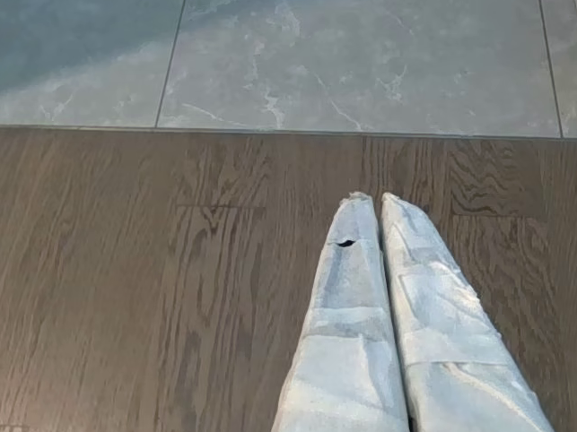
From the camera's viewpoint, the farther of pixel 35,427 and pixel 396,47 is pixel 396,47.
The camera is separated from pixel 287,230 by 81.6 cm.
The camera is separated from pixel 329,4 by 103.2 cm.
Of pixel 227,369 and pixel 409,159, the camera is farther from pixel 409,159.
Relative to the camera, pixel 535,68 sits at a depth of 92.6 cm.
